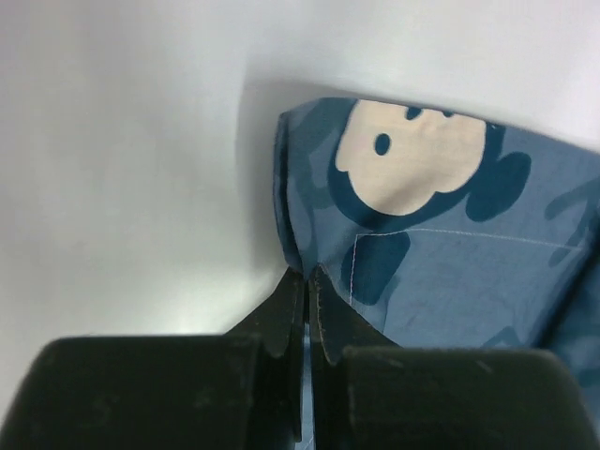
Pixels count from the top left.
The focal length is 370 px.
How far does point x=209, y=256 lie from the point of view of this shot, in centimeters? Digits only.

13.6

How far does point x=577, y=287 lie from the point of view of this shot, in centimeters? Digits only.

20.3

How far does point x=459, y=151 lie from the point of view of this shot, in centimeters? Digits only.

14.5

How far does point x=130, y=159 lie from the point of view of this shot, in centimeters? Digits only.

11.2

How far does point x=450, y=203 lie from the point of view of this shot, in centimeters? Digits only.

15.5

How far does point x=397, y=200 lie from the point of view of this shot, in centimeters? Digits only.

14.7

Camera distance of point x=296, y=114, in centimeters? Digits only.

12.1

Straight-line distance, point x=130, y=159 to point x=397, y=200, in centimeters? Digits only.

9.8

